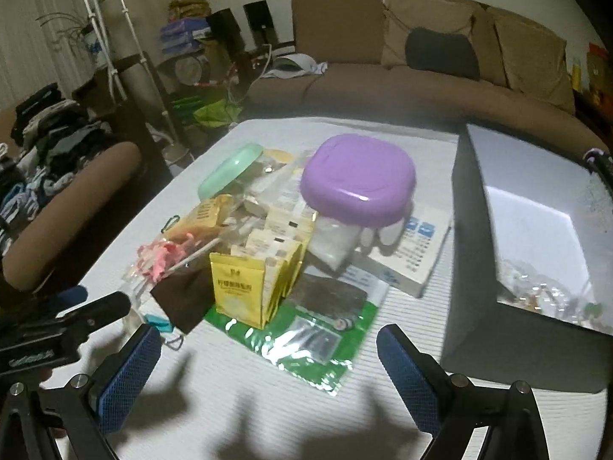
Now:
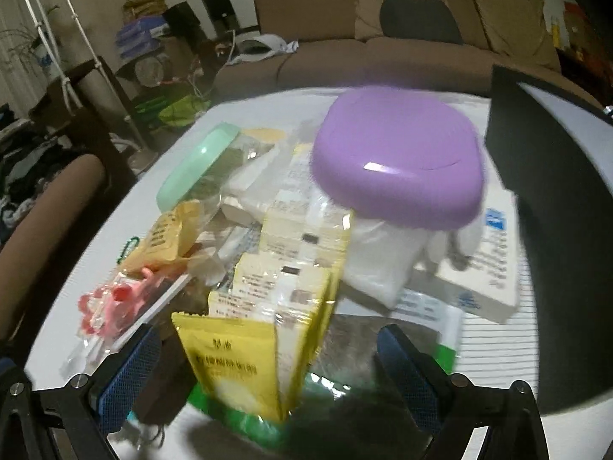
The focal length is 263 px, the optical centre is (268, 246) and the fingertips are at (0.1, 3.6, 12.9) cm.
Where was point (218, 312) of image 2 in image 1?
[235, 255]
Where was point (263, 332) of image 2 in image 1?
[258, 266]
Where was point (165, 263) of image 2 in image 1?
[205, 230]
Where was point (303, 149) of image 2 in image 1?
[298, 172]
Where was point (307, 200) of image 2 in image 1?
[294, 203]
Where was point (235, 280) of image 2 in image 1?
[247, 242]
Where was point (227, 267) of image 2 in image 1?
[242, 239]
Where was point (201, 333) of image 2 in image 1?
[224, 265]
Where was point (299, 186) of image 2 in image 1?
[292, 194]
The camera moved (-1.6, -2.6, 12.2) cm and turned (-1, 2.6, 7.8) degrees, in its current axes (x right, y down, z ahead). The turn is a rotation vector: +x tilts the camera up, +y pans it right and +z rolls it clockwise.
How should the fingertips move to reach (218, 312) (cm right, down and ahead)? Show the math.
Same point in image 1: (235, 255)
Lens distortion: small
With the camera's turn undone = (235, 255) rotated by (1, -2.6, -7.8) degrees = (224, 256)
Disparity in y = 256 - 312 = -56 px
Pixels from centre = 256 - 246 = 10 px
Depth = (focal length × move down - pixels from centre × move ahead) / disparity = (263 × (-2.6) - 10 × 12.2) / (-56) = (-683.8 - 122) / (-56) = -805.8 / (-56) = 14.4 cm
Right of the camera ≈ -2.9 cm
Down from the camera ≈ 3.7 cm
From the fingertips = (right, down, depth) - fingertips = (-2.9, 3.7, 14.4) - (0.1, 3.6, 12.9) = (-3.0, 0.1, 1.5) cm
Between the fingers? maybe
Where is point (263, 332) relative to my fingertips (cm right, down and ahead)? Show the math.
Same point in image 1: (258, 266)
Lens distortion: small
With the camera's turn undone = (258, 266) rotated by (1, -2.6, -7.8) degrees = (249, 263)
Disparity in y = 263 - 332 = -69 px
Pixels from centre = 263 - 246 = 17 px
Depth = (focal length × move down - pixels from centre × move ahead) / disparity = (263 × (-2.6) - 17 × 12.2) / (-69) = (-683.8 - 207.4) / (-69) = -891.2 / (-69) = 12.9 cm
Right of the camera ≈ -0.3 cm
Down from the camera ≈ 4.4 cm
From the fingertips = (right, down, depth) - fingertips = (-0.3, 4.4, 12.9) - (0.1, 3.6, 12.9) = (-0.4, 0.8, 0.0) cm
Between the fingers? yes
